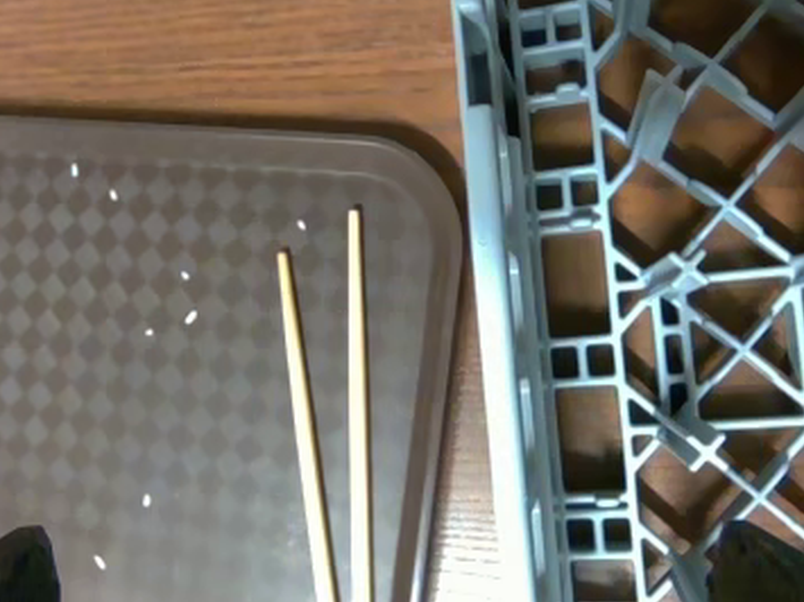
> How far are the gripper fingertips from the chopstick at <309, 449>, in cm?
roughly 23.1cm
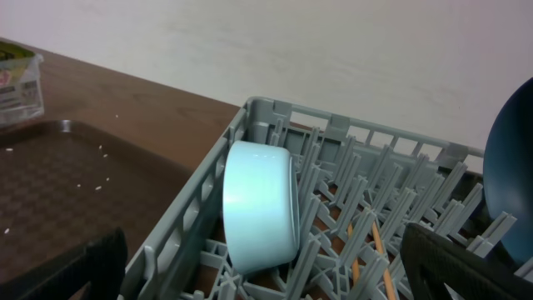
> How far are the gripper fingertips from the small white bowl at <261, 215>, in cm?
roughly 10.9cm
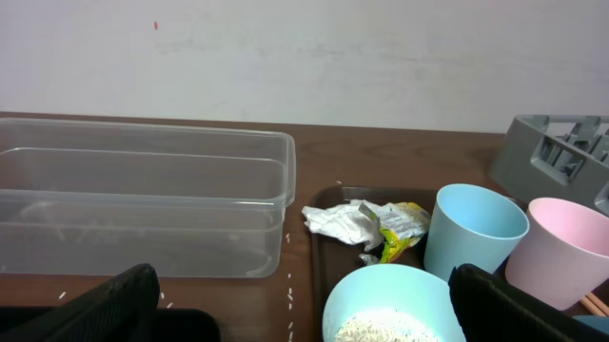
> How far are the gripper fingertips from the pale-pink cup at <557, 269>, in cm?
roughly 26.5cm
